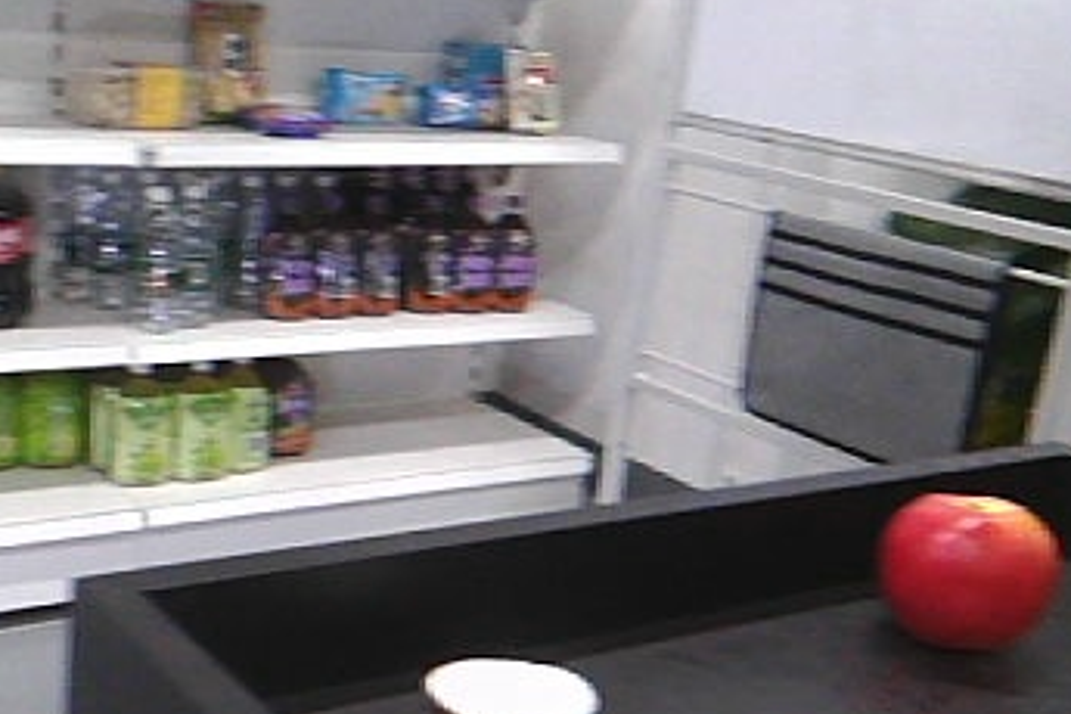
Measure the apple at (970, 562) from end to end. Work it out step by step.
Actual size ≈ 9.0 cm
Edges: (970, 495), (970, 650)
Size in the image = 650 - 495 = 155 px
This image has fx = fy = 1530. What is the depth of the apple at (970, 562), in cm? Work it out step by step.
Depth = focal length * actual size / size in the image = 1530 * 9.0 / 155 = 88.8 cm
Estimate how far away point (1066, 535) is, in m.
1.055
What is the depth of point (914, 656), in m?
0.886
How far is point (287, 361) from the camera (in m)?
2.799
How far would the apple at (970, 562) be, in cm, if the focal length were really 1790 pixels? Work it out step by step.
Depth = focal length * actual size / size in the image = 1790 * 9.0 / 155 = 103.9 cm
